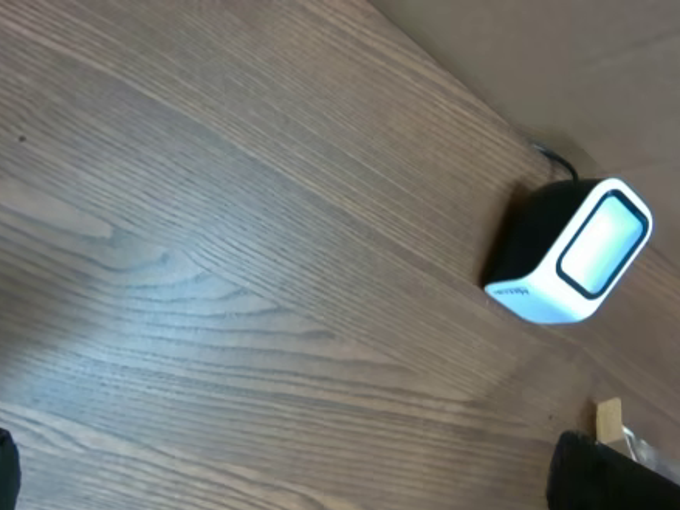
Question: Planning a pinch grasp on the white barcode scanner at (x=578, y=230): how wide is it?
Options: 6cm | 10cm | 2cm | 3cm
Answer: 10cm

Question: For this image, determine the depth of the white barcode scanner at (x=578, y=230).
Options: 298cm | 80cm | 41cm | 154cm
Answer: 41cm

